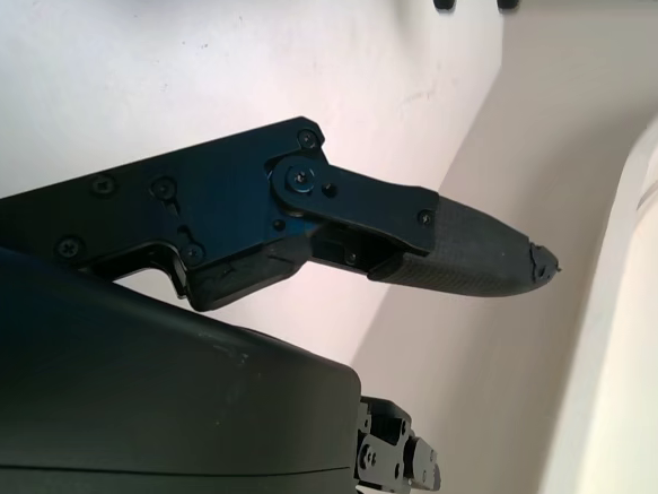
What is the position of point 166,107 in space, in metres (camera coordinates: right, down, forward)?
(-0.088, -0.075, 0.242)

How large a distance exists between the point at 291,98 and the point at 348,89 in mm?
77

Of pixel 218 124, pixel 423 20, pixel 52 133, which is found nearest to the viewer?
pixel 52 133

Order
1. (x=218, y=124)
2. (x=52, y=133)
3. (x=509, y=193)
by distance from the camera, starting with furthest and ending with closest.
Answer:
(x=509, y=193) > (x=218, y=124) > (x=52, y=133)

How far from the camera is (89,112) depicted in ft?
0.683

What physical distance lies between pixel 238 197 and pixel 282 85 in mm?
257

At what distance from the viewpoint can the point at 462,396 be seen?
21.26 inches

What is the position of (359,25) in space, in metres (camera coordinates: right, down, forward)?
(0.025, -0.184, 0.371)

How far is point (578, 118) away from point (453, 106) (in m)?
0.204

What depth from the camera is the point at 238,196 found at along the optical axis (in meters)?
0.080

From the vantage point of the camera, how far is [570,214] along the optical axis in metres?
0.597

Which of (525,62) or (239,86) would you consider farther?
(525,62)

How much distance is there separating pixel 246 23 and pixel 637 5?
0.705 meters

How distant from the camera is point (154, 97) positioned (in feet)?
0.768

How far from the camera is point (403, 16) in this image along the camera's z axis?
16.79 inches

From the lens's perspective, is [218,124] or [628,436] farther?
[628,436]

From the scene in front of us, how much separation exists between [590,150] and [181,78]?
0.592 m

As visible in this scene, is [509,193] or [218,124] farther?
[509,193]

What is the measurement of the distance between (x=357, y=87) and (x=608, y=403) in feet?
1.413

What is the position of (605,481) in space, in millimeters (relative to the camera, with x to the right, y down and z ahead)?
(291, 246, 455)

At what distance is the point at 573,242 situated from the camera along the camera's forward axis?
0.578m

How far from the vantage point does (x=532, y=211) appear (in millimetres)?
615

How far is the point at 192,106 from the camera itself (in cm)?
25.6
